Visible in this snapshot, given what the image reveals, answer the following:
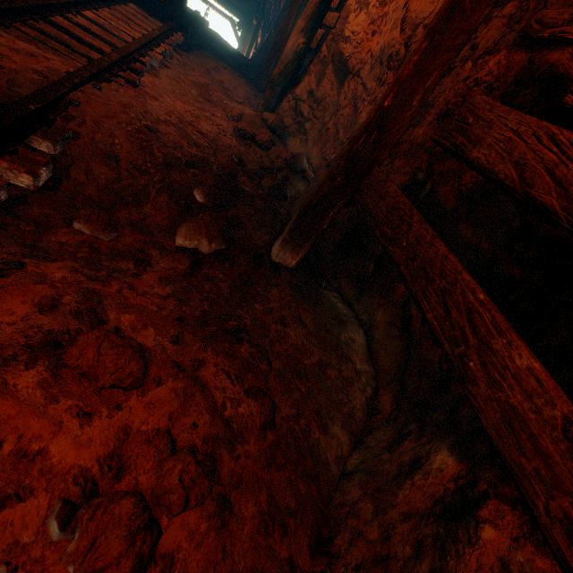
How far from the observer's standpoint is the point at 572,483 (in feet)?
2.34

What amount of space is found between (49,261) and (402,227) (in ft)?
5.74

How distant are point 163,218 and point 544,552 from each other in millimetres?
2390

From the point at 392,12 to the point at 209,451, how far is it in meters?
4.61

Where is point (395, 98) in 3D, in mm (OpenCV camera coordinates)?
(616, -1063, 1623)

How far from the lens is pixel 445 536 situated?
0.92 m

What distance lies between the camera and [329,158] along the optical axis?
3.90 m

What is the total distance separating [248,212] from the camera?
2678mm

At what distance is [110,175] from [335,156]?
2.71m

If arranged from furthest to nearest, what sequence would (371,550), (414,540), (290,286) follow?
(290,286), (371,550), (414,540)

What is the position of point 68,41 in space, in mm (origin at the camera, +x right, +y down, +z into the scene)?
(-2008, -2255, 2639)

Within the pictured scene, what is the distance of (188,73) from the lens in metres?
4.93

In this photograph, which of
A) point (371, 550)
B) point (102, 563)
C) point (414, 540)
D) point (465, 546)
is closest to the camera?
point (102, 563)

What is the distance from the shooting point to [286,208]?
3379 millimetres

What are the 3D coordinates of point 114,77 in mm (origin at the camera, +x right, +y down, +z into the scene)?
(-1597, -1937, 2654)

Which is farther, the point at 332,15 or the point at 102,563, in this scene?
the point at 332,15

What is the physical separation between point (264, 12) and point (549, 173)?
16095 mm

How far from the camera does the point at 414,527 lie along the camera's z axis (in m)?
1.00

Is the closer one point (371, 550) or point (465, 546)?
point (465, 546)

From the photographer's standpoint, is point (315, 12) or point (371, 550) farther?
point (315, 12)

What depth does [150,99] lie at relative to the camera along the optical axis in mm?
2895

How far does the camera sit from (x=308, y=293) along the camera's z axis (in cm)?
235

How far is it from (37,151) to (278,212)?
201 centimetres
